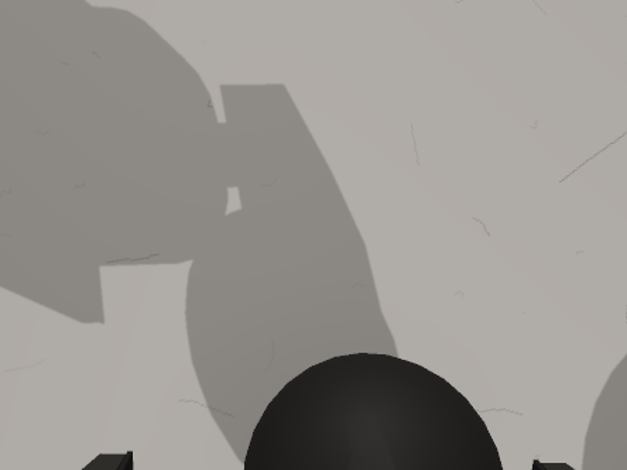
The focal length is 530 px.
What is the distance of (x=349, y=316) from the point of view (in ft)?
0.55

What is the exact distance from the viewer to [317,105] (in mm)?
197

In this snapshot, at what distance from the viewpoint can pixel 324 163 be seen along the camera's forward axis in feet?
0.62

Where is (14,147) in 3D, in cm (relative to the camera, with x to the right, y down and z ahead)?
(-10.1, -3.0, 17.6)

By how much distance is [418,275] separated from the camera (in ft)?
0.58

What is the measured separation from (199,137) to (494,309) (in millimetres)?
116

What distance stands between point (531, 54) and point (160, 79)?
0.14 meters

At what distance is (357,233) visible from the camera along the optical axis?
180mm

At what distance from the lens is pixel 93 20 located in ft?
0.65

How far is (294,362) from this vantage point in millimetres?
162

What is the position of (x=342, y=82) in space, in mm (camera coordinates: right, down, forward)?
(11, -57, 202)

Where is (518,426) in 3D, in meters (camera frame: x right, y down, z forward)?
(0.062, 0.059, 0.163)

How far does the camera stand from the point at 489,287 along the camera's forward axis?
0.585 ft

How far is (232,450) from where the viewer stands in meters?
0.15
